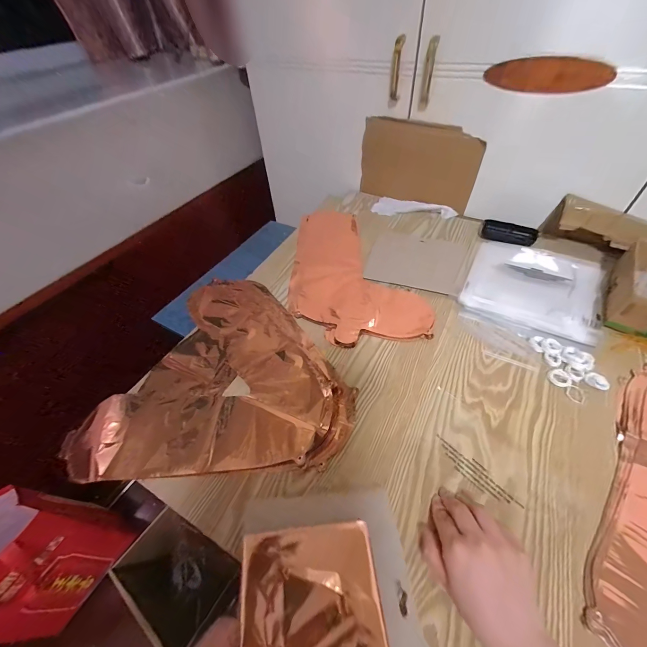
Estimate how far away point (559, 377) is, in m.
0.435
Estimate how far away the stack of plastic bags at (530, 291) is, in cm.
56.3
